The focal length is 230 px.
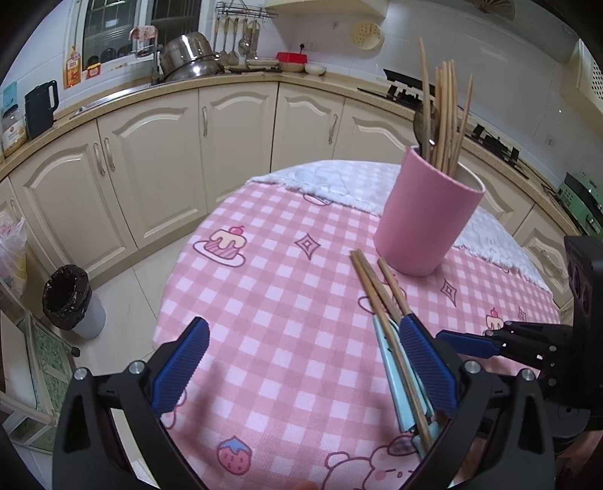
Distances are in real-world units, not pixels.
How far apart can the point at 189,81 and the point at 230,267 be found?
89.8 centimetres

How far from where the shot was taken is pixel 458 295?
209 mm

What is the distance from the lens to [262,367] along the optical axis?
0.141 metres

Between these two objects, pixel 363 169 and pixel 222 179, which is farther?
pixel 222 179

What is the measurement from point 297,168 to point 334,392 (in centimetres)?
30.2

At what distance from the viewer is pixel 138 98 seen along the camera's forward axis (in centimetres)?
53.3

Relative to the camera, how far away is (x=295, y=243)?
0.227 metres

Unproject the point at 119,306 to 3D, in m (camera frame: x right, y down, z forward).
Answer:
(-0.863, 0.252, 0.812)

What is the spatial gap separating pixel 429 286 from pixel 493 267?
149mm

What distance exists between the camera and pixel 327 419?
0.398ft

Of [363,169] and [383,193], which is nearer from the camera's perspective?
[383,193]

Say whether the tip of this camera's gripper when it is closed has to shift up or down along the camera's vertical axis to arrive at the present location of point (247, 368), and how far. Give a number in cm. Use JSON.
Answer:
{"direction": "down", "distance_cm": 4.3}

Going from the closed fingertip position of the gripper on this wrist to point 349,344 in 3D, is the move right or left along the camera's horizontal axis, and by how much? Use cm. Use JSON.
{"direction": "right", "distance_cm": 3.5}

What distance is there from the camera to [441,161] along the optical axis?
7.38 inches

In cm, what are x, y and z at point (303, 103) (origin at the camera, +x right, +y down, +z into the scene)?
(-0.1, -69.5, 92.0)

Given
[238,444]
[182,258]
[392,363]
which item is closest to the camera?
[238,444]

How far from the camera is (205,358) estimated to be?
138 millimetres

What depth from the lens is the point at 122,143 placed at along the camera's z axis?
1.944 feet

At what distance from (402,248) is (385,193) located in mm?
144

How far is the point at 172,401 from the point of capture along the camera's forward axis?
65mm

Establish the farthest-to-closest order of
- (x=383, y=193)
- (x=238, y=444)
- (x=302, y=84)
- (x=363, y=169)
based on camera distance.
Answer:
(x=302, y=84)
(x=363, y=169)
(x=383, y=193)
(x=238, y=444)

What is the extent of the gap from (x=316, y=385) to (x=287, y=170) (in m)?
0.284

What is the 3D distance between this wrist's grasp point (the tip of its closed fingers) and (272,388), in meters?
0.058

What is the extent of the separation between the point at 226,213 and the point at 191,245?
58mm

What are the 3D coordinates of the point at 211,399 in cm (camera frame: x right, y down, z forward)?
(-6.0, 9.4, 11.9)

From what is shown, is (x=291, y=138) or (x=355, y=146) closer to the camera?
(x=355, y=146)

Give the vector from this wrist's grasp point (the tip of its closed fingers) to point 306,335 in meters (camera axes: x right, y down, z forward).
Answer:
(0.002, 0.026, 0.033)
